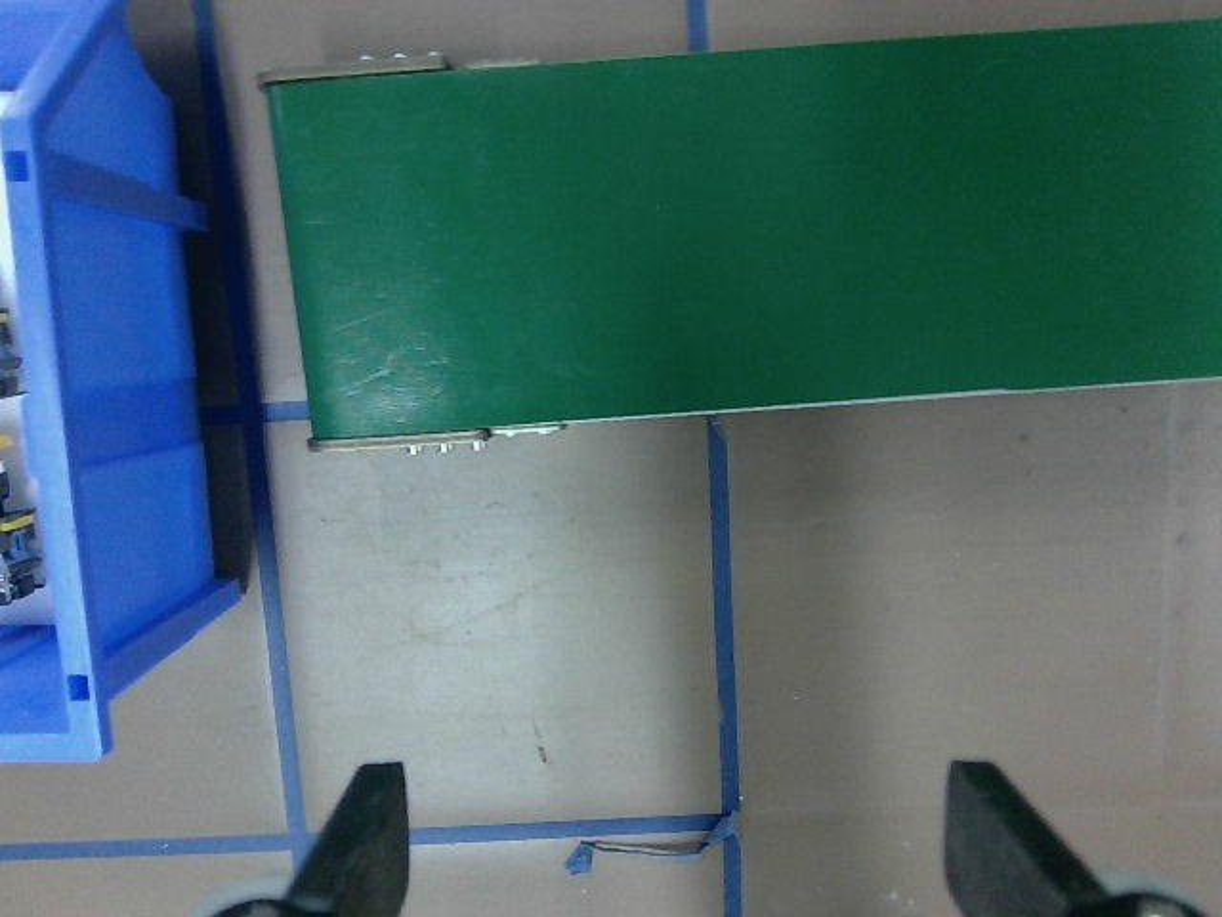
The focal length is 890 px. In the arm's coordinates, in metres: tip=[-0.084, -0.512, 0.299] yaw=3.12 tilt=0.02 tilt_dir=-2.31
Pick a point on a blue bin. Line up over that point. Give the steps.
Blue bin: at (111, 457)
Going straight down, the gripper lands at: (635, 514)
Error right in the picture ≈ -0.219 m
Error up in the picture ≈ 0.044 m
Picture right, in the arm's axes = (cos(yaw), sin(yaw)) = (cos(3.12), sin(3.12)) = (-1.000, 0.022)
Picture up, in the arm's axes = (-sin(yaw), cos(yaw)) = (-0.022, -1.000)
Move = error right * picture right + error up * picture up = -0.219 * (-1.000, 0.022) + 0.044 * (-0.022, -1.000) = (0.218, -0.049) m
Target = tip + move = (-0.084, -0.512) + (0.218, -0.049) = (0.134, -0.561) m
Length of the move = sqrt(0.218^2 + (-0.049)^2) = 0.223 m
Lined up before moving (within 0.02 m)? 0.223 >= 0.02, so no
